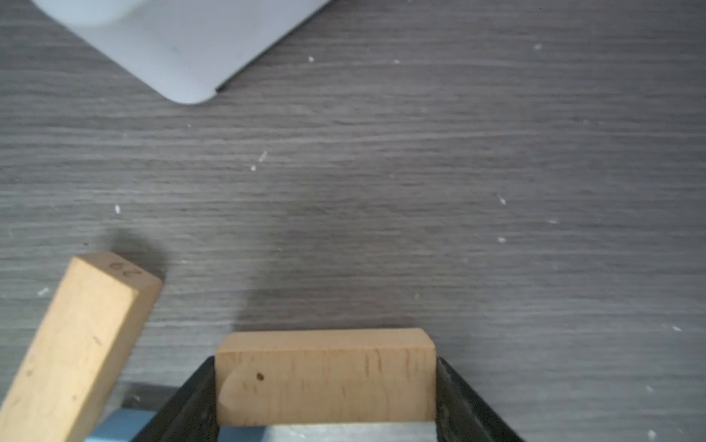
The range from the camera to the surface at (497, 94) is 10.1 cm.
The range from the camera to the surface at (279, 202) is 9.8 cm.
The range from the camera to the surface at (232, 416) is 7.7 cm.
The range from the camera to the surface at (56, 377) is 8.3 cm.
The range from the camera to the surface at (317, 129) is 9.8 cm.
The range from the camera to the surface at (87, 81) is 9.3 cm.
